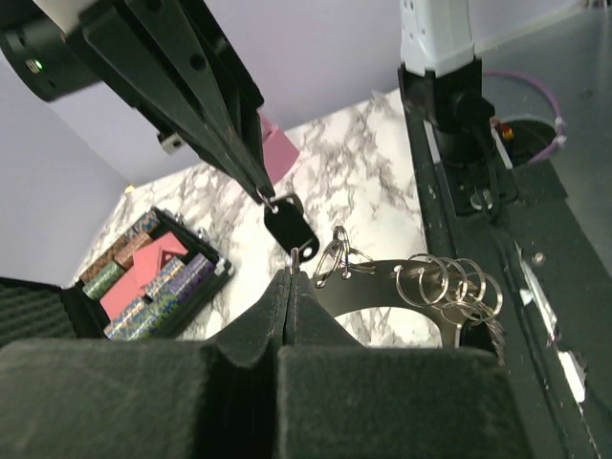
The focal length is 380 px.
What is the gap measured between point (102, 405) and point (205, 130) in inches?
7.62

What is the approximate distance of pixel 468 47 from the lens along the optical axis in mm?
369

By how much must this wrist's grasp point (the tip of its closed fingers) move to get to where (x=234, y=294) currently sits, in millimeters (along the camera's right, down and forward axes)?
(-98, 66, 379)

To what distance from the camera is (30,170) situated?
0.747m

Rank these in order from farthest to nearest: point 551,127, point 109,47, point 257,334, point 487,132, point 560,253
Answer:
point 551,127 → point 487,132 → point 560,253 → point 109,47 → point 257,334

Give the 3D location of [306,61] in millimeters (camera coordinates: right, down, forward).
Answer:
(-4, -329, 713)

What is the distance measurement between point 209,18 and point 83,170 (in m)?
0.798

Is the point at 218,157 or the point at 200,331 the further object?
the point at 200,331

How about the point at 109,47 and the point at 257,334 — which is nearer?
the point at 257,334

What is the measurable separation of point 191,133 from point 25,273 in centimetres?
69.2

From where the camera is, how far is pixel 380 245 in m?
0.468

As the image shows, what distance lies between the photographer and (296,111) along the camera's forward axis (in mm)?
791

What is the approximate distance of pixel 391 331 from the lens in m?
0.389

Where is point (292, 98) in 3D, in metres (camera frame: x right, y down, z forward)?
(-0.034, -0.279, 0.771)

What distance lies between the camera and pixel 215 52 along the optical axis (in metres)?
0.220

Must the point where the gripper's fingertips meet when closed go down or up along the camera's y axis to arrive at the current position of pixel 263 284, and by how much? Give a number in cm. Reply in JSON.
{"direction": "down", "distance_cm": 5.0}

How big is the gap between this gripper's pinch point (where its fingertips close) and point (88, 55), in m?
0.164

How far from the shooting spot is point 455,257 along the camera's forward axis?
0.413 metres

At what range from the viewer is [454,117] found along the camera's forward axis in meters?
0.400

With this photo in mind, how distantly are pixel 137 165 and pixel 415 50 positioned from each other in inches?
30.35

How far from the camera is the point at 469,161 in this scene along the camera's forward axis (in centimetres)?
46.6

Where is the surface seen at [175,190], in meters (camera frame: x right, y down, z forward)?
(-0.291, -0.094, 0.816)

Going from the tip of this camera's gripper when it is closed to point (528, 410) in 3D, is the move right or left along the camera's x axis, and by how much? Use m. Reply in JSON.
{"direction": "right", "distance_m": 0.181}

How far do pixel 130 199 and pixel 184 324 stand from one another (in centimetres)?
50.2

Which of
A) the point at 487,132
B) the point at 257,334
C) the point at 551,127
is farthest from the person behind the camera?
the point at 551,127

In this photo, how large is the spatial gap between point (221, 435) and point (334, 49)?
0.748 m

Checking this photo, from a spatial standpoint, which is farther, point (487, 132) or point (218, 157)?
point (487, 132)
